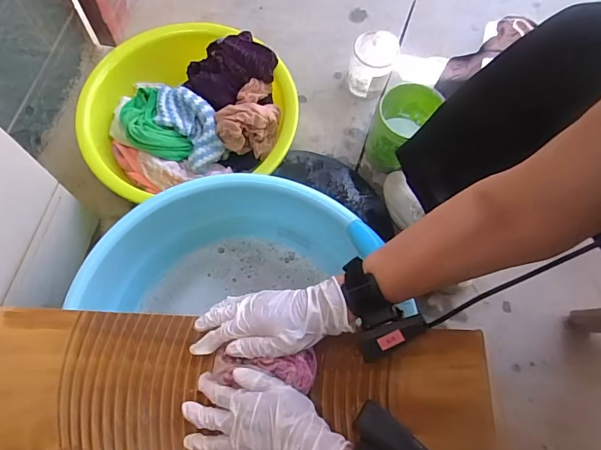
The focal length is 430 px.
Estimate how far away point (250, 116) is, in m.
0.683
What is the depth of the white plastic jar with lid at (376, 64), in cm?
83.3
